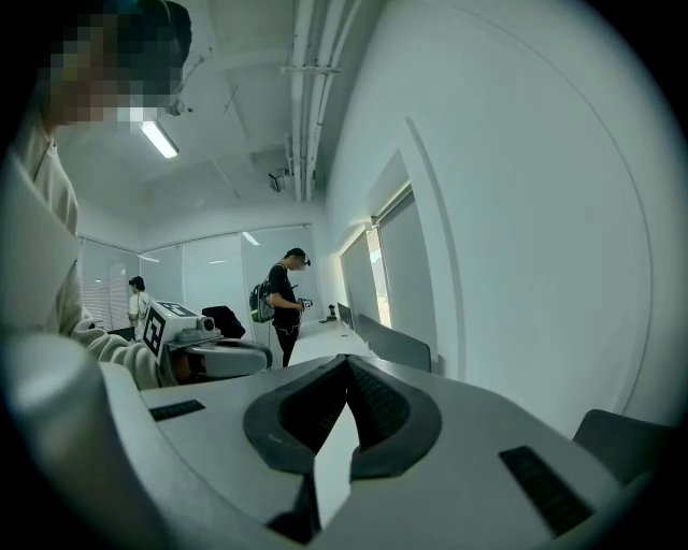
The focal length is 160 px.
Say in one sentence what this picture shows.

A wide-angle gripper camera looks out over a white room where a person in dark clothes stands by a long table near the windows and another person is close by on the left.

For this photo, is the backpack near x=261, y=304 or the surface at x=219, y=152 closer to the camera? Reply in plain English.

The backpack near x=261, y=304 is nearer the lens.

What is the Euclidean distance between the surface at x=290, y=206 and the surface at x=197, y=248? Report lengths in m. Reply in plain English.

~1.7 meters

please estimate depth for the surface at x=300, y=148
Report lengths in m. Reply in plain English.

It's roughly 1.5 meters from the lens.

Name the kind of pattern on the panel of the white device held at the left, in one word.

Checkered

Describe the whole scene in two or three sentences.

The view is a fisheye image of a bright white room with exposed pipes along the ceiling, ceiling lights and shaded windows on the right. Dark gripper jaws are in the foreground, and a person in a light top at the left has a white device by their arm. Further back, one person in dark clothes stands at a long table and another in a light top is near the glass panels.

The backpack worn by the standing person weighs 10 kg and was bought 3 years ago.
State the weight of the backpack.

The backpack weighs 10 kg.

Checking: how far is the backpack near x=261, y=304 from the surface at x=478, y=192? Report lengths in m. Reply in plain English.

Looks like 1.7 meters.

